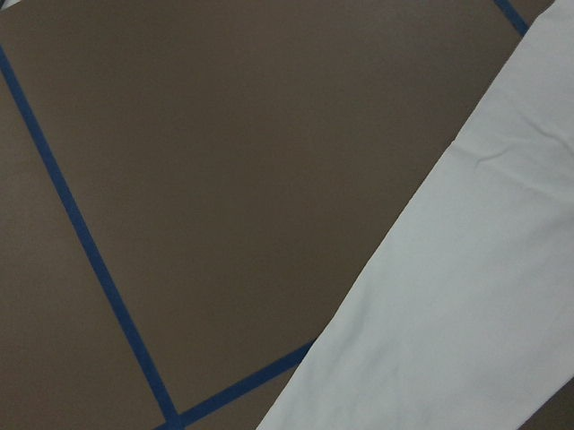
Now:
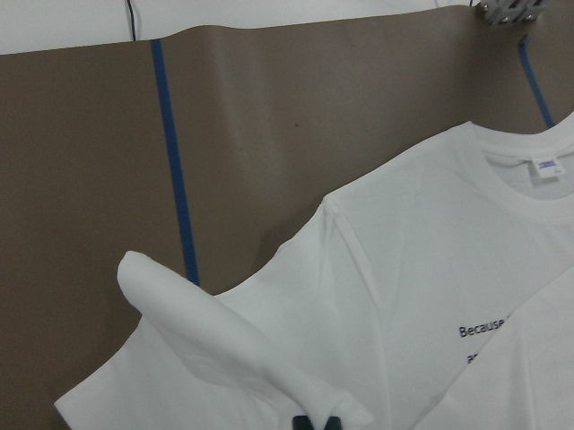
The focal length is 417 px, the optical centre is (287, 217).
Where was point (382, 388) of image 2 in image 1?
out of view
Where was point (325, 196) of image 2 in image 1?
out of view
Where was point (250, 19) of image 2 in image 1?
out of view
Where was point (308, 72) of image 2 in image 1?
out of view
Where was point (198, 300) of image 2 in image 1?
out of view
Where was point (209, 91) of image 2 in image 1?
out of view
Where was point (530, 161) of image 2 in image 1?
out of view
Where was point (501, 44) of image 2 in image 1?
out of view
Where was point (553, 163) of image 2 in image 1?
out of view
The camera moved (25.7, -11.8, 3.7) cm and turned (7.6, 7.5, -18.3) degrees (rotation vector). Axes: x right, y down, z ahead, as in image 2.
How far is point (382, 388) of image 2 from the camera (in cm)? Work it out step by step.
Same point in image 1: out of view, so can't triangulate
Estimated depth ≈ 34.6 cm
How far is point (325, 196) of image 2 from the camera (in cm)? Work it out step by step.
Same point in image 1: out of view, so can't triangulate
Estimated depth ≈ 38.9 cm
